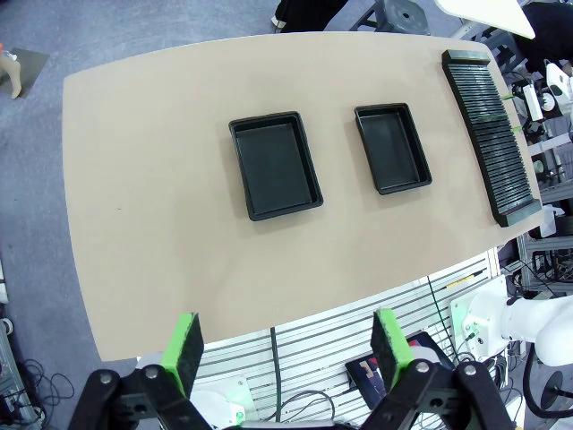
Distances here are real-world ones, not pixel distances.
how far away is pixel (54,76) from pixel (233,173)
151.8cm.
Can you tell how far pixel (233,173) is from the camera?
59.0cm.
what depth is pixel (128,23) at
140.7cm.
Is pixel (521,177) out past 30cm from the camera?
Yes.
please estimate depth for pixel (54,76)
129.1cm.
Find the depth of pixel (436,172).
68.4cm.
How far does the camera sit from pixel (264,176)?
60.0cm.
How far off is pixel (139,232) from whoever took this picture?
54.4cm.
